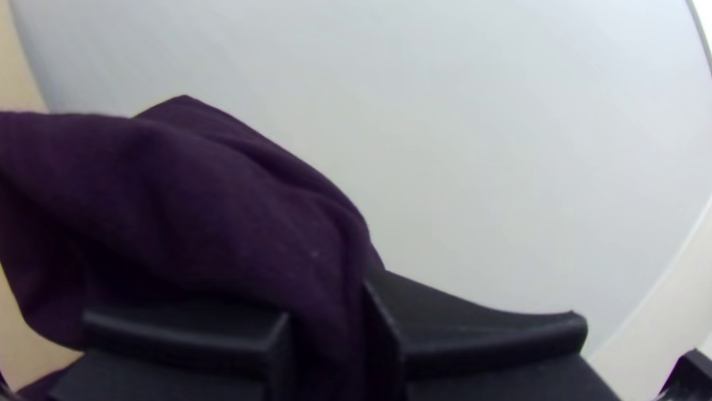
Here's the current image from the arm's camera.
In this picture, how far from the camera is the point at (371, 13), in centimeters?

35.6

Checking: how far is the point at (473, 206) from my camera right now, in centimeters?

43.3

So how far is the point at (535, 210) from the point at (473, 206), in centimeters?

11.0

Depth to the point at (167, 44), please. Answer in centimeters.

33.4

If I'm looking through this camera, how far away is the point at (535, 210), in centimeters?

44.6

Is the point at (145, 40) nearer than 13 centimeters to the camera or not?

Nope

